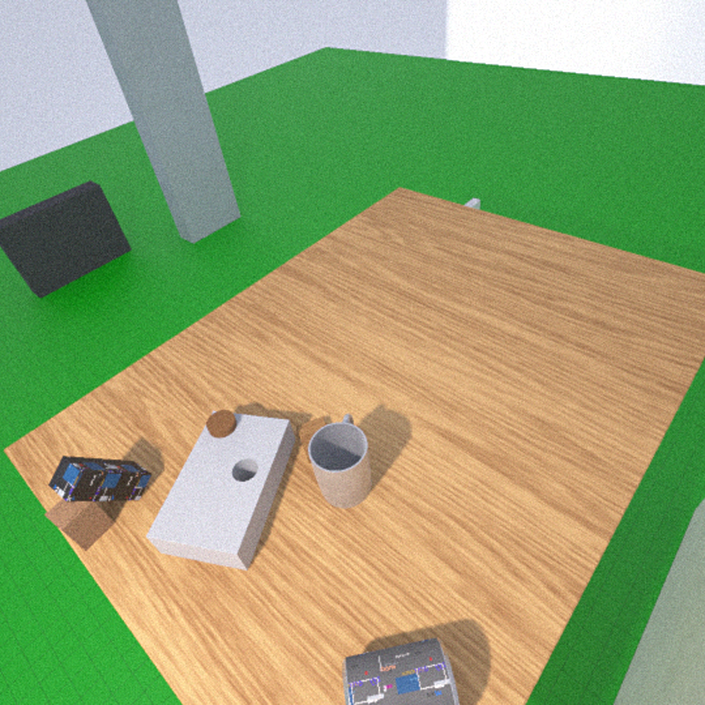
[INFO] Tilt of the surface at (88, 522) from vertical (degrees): 0°
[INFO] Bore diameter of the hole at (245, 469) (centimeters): 3.9 centimeters
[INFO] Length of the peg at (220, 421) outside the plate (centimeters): 1.3 centimeters
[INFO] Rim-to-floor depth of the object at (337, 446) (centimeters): 9.5 centimeters
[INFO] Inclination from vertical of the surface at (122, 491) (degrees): 0°
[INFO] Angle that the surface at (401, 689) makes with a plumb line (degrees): 76°
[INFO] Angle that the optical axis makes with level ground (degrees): 44°
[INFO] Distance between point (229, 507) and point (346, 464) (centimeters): 18.4 centimeters
